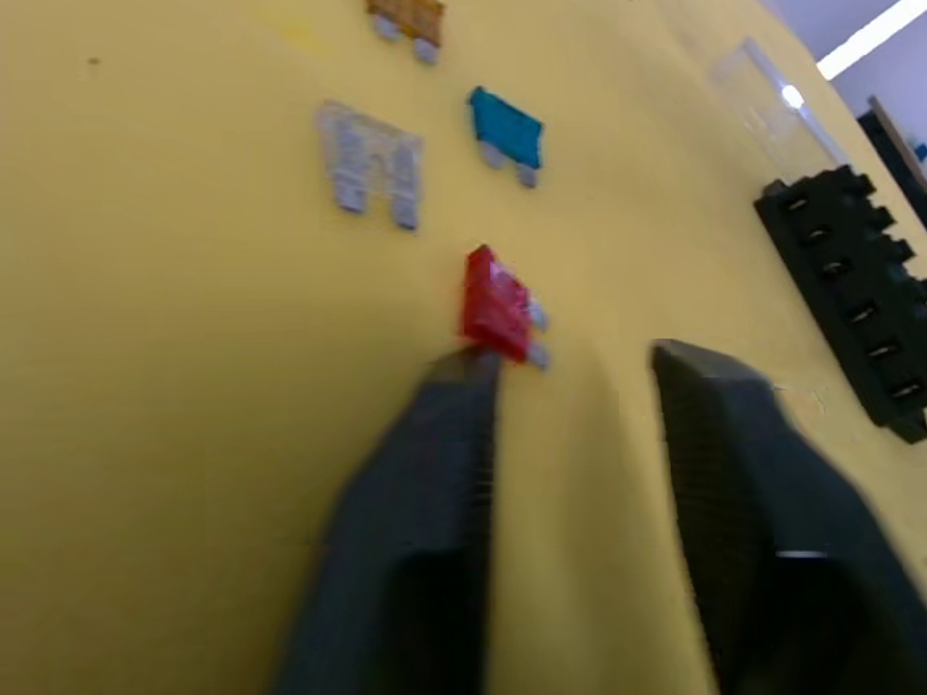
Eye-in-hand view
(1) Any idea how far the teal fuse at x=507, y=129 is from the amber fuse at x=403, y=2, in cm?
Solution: 4.1 cm
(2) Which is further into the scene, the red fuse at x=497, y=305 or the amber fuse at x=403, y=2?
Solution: The amber fuse, I'd say.
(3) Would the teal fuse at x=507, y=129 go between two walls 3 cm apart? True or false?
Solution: True.
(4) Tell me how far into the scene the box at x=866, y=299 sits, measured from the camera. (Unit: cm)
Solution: Depth: 23.4 cm.
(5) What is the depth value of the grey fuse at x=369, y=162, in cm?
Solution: It's roughly 11.7 cm from the lens.
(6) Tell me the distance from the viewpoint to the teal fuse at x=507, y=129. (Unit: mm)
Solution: Around 143 mm.
